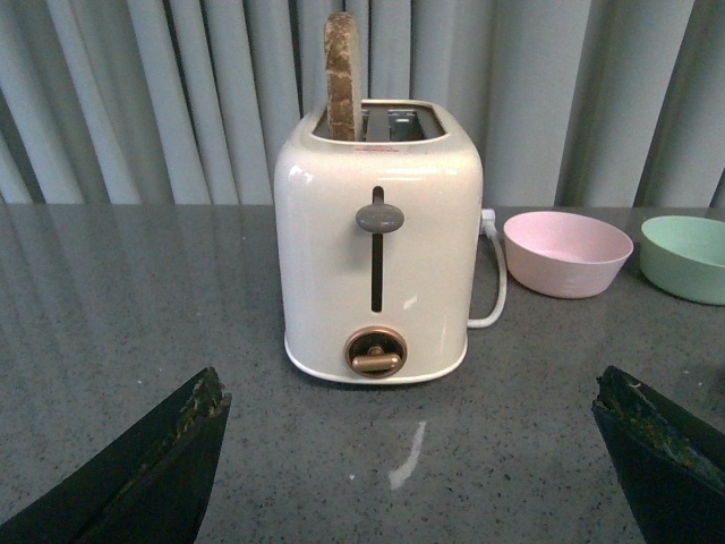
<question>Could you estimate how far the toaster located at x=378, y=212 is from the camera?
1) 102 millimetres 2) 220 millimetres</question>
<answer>2</answer>
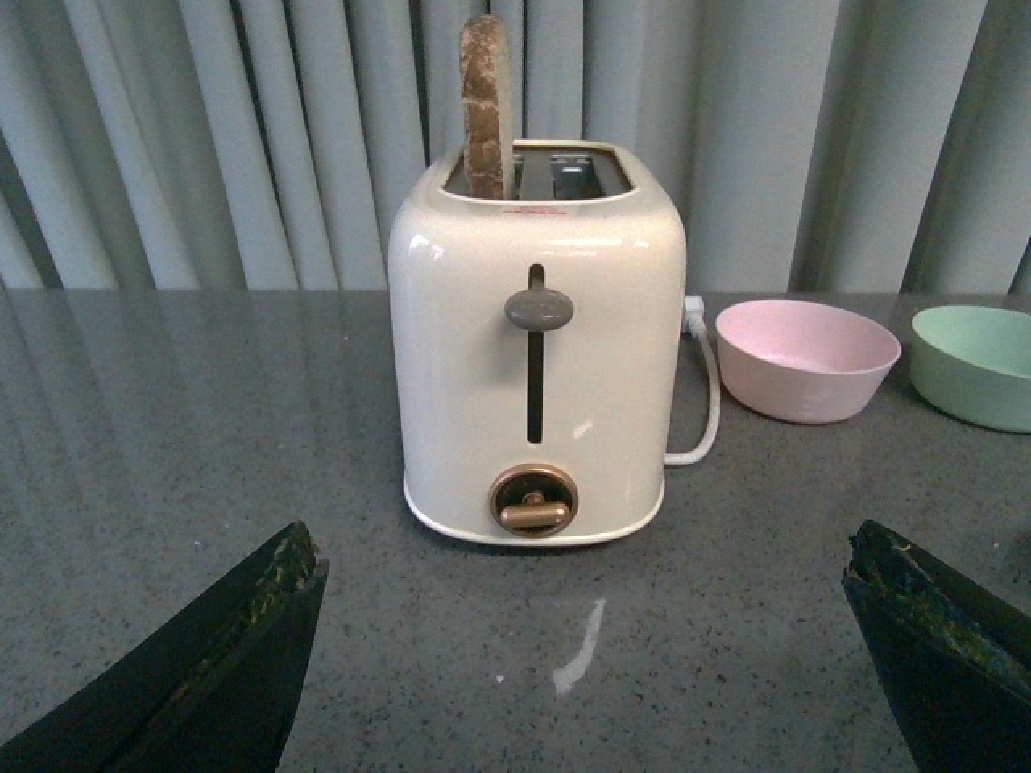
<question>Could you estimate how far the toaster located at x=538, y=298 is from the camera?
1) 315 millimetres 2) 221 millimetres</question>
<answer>2</answer>
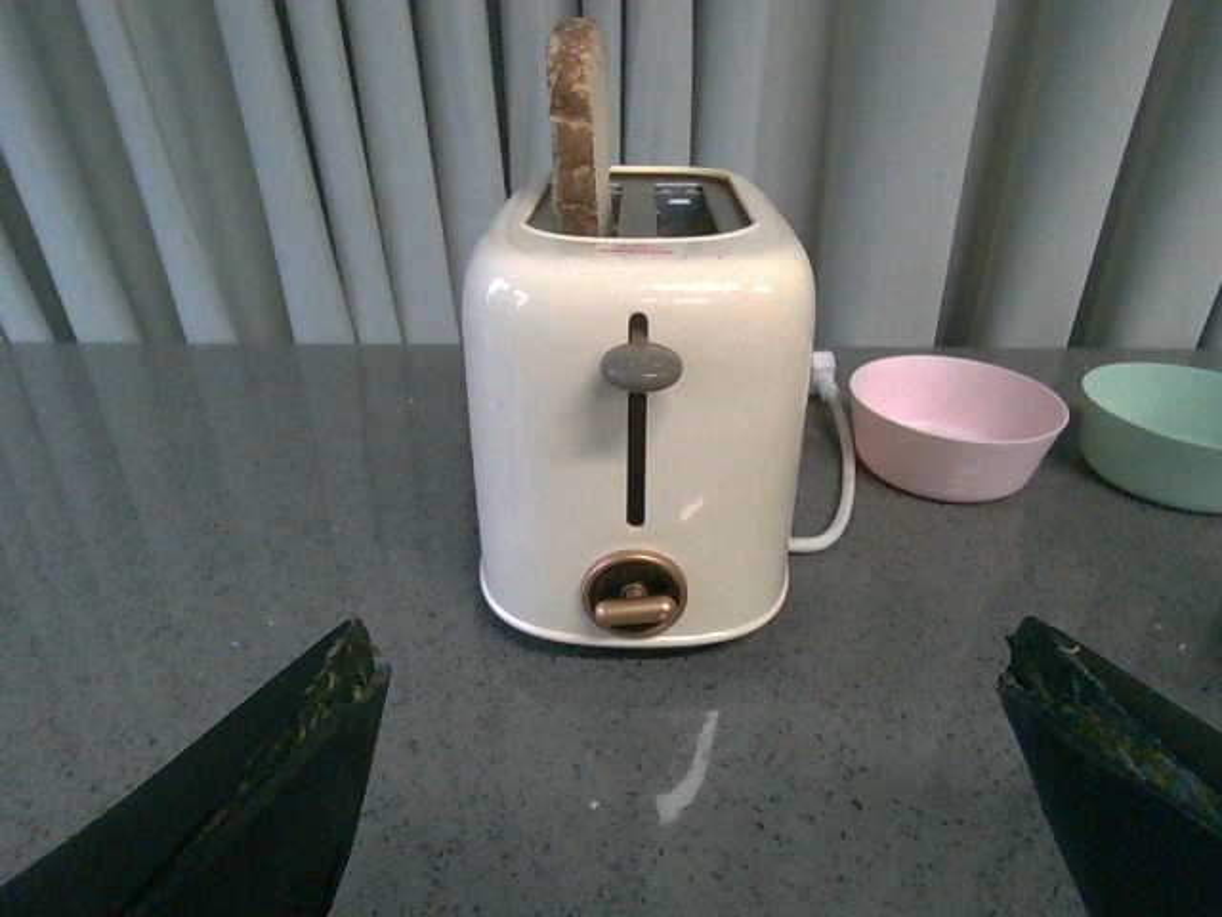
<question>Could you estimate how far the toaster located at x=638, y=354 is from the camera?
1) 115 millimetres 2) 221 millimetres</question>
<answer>2</answer>
